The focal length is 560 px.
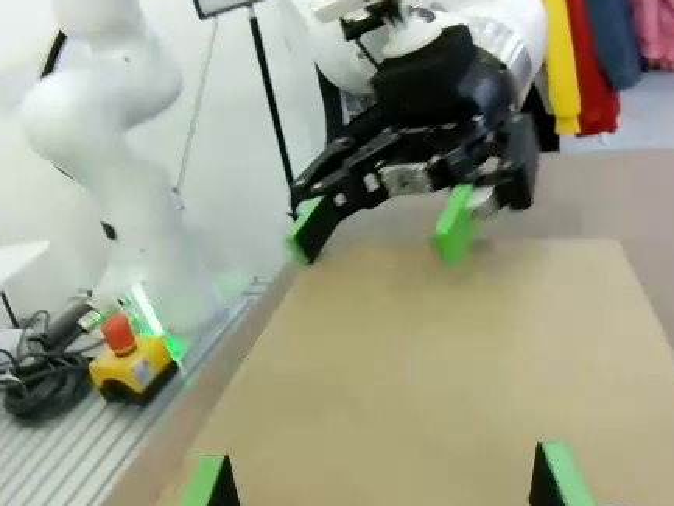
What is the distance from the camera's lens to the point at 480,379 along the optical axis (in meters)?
0.19

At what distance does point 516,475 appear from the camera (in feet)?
0.48

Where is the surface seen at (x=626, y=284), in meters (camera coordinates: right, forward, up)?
(0.135, 0.239, -0.013)

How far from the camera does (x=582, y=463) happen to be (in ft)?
0.48

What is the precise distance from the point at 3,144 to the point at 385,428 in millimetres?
2545

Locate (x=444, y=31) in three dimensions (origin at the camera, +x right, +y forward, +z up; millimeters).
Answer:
(67, 341, 143)

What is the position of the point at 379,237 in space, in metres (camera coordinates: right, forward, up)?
(0.043, 0.586, 0.016)

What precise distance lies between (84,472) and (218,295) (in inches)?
13.65

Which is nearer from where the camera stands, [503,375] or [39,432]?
[503,375]

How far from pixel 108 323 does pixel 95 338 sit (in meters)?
0.12

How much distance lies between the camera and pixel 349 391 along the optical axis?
0.682ft

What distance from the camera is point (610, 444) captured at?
0.15 m

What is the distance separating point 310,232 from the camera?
12.50 inches

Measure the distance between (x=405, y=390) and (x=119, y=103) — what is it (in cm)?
59.6

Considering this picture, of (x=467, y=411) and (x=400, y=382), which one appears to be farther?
(x=400, y=382)

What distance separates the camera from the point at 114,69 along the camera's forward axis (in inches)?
25.46

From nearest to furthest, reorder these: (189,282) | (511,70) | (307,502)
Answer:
(307,502), (511,70), (189,282)

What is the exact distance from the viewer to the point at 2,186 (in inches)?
88.45

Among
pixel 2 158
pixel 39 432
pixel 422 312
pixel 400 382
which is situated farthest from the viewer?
pixel 2 158

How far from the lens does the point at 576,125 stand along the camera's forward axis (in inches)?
59.50

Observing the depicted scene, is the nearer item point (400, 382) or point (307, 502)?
point (307, 502)

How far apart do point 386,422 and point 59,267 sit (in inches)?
99.37

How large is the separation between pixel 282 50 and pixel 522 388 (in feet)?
5.47
